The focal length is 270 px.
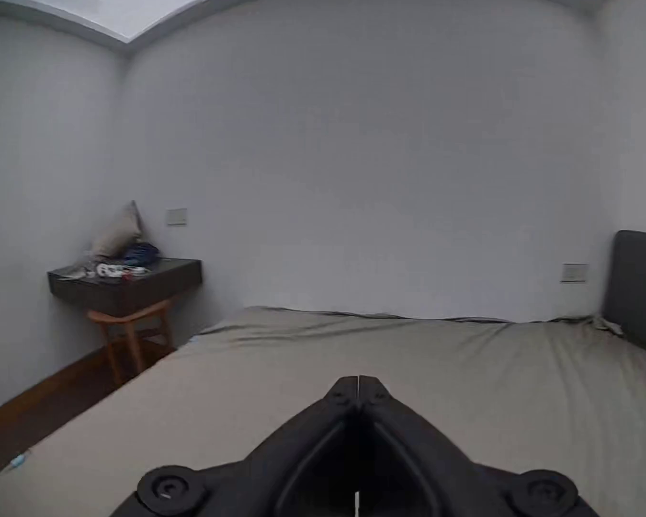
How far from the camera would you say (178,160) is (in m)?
1.403

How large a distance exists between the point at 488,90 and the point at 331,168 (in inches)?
32.73

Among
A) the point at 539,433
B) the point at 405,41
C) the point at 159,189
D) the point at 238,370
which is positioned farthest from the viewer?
the point at 159,189

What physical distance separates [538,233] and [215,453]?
4.757 ft

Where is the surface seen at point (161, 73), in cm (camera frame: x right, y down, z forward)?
(-113.3, -122.6, 135.9)

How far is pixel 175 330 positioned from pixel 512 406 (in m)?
1.885

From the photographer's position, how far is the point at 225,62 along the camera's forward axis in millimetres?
1229

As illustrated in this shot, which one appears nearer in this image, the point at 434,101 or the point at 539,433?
the point at 539,433

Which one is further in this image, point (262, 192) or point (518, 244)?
point (262, 192)

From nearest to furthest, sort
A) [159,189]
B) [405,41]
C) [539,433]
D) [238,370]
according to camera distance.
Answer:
1. [539,433]
2. [238,370]
3. [405,41]
4. [159,189]

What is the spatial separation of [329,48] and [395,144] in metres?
0.607

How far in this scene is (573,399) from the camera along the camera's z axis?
477 mm

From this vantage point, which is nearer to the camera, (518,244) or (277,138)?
(518,244)

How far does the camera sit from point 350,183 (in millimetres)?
1181

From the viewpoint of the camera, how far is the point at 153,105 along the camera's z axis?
140.3 cm

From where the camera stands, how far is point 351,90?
1098mm

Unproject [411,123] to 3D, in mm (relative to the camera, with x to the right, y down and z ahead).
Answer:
(372, -600, 1060)

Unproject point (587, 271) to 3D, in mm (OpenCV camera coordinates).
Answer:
(1323, 64, 927)

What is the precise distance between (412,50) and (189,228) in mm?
1486

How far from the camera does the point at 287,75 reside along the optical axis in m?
1.157

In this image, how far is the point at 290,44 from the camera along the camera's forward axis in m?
1.120

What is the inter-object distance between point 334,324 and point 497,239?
0.831 m

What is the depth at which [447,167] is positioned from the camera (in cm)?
105.6
